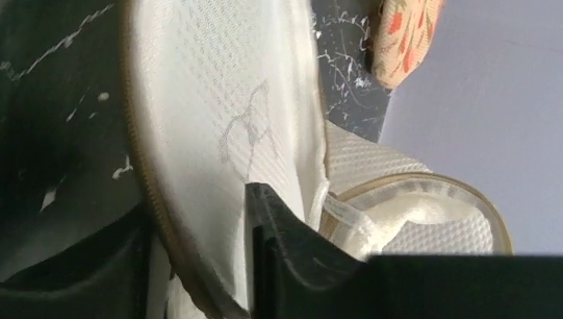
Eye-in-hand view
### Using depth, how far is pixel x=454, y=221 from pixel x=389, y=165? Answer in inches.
Around 1.8 inches.

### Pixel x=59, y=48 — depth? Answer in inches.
4.4 inches or so.

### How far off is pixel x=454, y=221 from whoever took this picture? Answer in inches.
10.3 inches or so.

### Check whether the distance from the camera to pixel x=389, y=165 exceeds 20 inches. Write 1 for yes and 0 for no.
0

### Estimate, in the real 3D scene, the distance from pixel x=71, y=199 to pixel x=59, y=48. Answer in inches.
They're about 1.8 inches apart.

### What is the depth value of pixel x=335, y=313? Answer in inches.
The depth is 1.7 inches.

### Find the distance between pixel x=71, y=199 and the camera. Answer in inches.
Pixel x=71, y=199 sits about 5.2 inches away.

